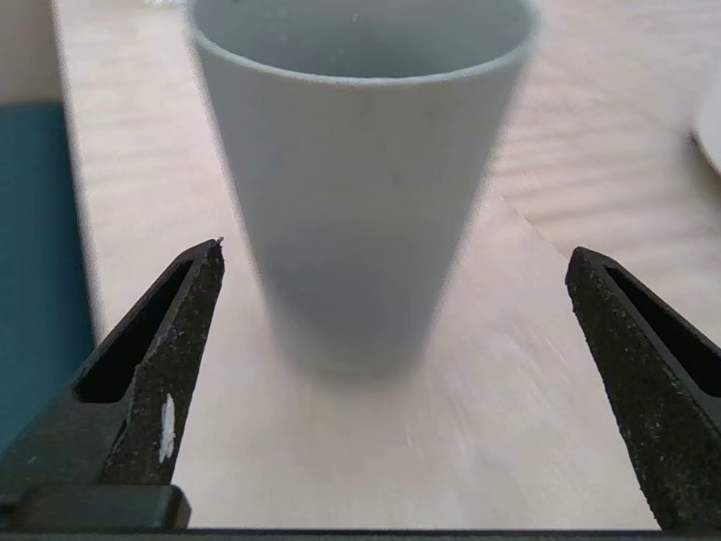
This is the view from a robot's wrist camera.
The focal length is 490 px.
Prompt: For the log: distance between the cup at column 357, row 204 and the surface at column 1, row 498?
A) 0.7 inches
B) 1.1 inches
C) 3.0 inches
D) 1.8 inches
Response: C

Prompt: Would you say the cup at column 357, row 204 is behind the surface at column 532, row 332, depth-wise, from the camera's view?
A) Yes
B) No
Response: B

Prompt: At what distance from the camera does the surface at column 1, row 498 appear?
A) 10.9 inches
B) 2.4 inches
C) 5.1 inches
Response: B

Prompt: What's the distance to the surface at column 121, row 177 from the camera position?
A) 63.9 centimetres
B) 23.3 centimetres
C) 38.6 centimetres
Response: B

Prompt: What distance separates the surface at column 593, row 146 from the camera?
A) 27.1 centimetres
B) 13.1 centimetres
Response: A

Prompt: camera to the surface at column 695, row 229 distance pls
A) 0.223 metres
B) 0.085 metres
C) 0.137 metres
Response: A

